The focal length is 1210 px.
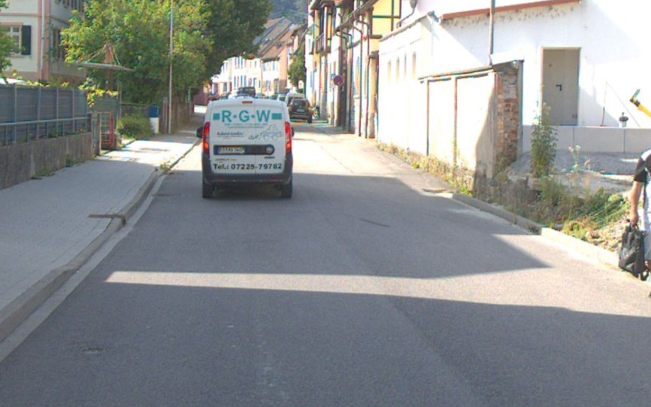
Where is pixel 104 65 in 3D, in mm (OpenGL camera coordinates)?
(-9965, 5905, -54327)

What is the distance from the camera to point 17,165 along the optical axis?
2303 cm

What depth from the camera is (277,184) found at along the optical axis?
22.5 m

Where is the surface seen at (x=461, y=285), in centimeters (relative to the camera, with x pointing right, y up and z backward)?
(139, -80, -1256)

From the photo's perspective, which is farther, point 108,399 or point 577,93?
point 577,93

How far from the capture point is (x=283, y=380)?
772cm

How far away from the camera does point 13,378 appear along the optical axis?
7786 mm

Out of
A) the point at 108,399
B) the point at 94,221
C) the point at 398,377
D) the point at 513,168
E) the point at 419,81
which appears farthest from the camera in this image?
the point at 419,81

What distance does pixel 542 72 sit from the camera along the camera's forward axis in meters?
31.8

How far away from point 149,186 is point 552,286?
538 inches

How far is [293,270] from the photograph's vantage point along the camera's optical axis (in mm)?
13440

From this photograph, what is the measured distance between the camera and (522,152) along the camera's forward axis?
23.6 metres

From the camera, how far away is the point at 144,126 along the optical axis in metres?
48.7

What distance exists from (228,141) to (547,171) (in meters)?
5.92

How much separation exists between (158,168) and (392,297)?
21.0 metres

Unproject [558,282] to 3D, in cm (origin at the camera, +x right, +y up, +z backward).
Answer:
(249, -80, -1311)

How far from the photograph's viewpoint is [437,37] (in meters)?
34.1

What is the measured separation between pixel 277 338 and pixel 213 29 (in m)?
59.6

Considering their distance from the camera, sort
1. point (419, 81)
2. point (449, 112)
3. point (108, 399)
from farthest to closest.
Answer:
point (419, 81) > point (449, 112) > point (108, 399)

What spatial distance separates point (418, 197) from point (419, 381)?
17386 mm

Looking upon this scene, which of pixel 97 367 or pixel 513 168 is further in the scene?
pixel 513 168

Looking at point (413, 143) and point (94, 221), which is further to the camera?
point (413, 143)

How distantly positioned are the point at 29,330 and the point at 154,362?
1.81 metres
